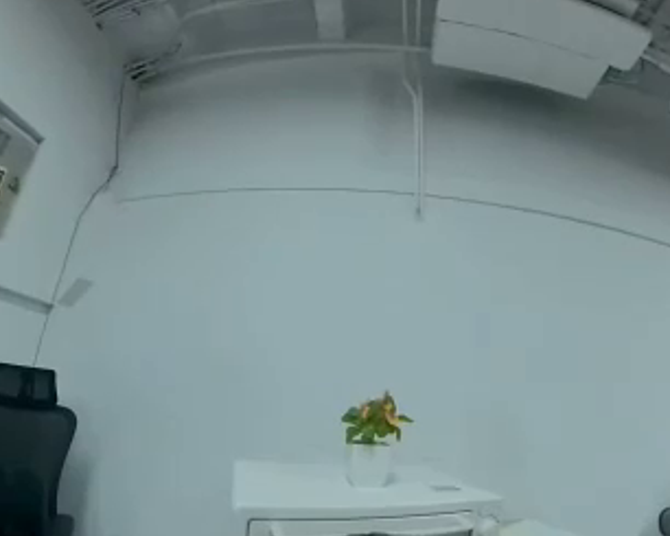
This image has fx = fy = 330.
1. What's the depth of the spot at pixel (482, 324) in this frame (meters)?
Around 1.27 meters.
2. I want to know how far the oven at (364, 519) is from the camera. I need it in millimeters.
The depth is 328 millimeters.
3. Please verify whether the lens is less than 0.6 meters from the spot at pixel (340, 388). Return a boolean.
False
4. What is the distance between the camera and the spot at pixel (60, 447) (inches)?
It's 39 inches away.
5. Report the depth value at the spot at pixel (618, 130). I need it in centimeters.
It's about 165 centimeters away.
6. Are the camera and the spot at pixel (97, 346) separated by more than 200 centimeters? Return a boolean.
False
